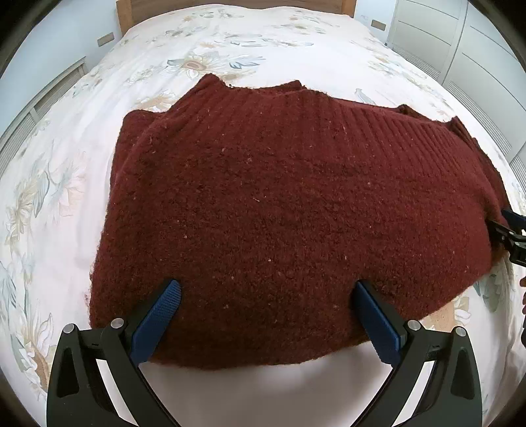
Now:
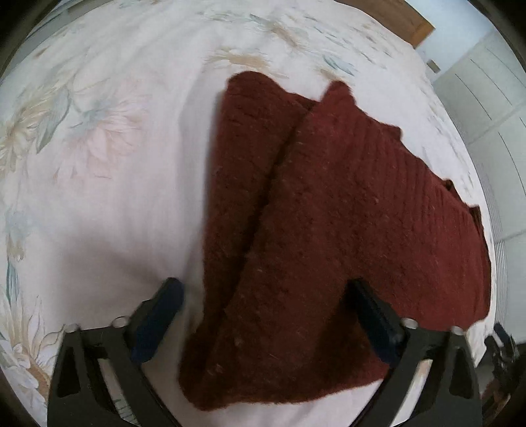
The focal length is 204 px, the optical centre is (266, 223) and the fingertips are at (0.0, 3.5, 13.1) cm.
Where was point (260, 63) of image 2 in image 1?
[161, 100]
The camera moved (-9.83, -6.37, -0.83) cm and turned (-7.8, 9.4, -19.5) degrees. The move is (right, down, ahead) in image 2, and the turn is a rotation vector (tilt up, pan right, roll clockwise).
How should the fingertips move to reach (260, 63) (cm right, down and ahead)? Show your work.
Match in image 1: (161, 100)
Lens distortion: too large to triangulate
Depth ~ 18.3 cm
Right of the camera ~ -0.7 cm
Down from the camera ~ -18.7 cm
Offset = (right, down, depth) - fingertips = (-0.7, -18.7, 18.3) - (0.0, 3.5, 13.1) = (-0.7, -22.2, 5.2) cm
If I closed now, would that point be between the fingertips? no
